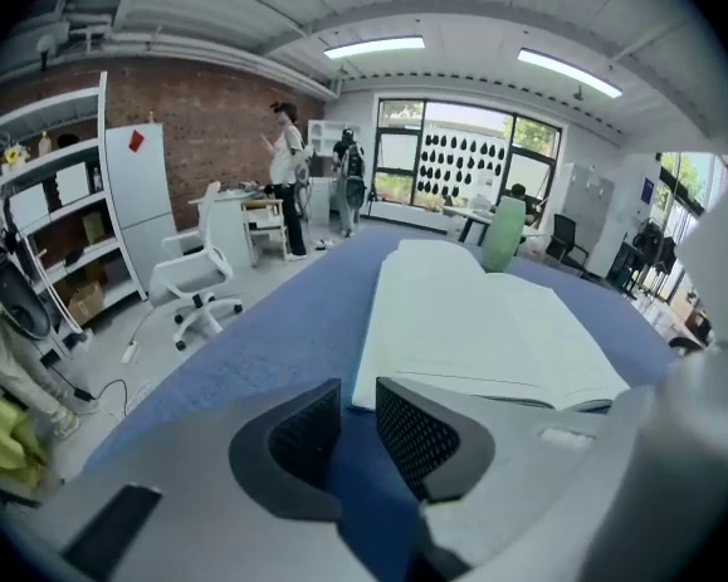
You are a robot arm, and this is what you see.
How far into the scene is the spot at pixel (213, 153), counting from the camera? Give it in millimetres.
1896 millimetres
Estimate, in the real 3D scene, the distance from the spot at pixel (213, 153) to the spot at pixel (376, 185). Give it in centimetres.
347.1 centimetres
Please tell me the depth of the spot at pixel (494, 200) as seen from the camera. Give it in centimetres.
334.3 centimetres
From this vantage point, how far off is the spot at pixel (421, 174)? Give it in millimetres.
3693 millimetres
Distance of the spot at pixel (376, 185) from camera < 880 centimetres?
Yes
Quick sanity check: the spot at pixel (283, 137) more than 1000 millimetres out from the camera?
Yes
